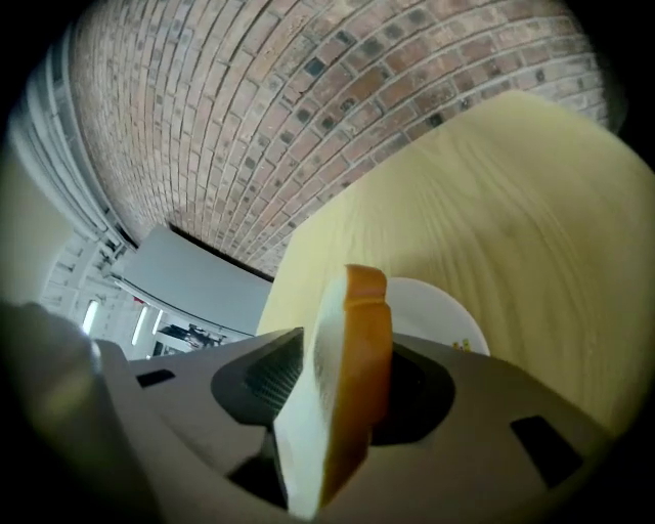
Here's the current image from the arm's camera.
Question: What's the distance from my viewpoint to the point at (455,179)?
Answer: about 13.2 cm

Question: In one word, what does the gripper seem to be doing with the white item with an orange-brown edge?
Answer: Holding

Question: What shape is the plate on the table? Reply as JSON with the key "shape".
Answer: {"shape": "round"}

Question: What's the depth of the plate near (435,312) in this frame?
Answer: about 9.3 cm

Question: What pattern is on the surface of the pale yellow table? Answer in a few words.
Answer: Wavy wood grain

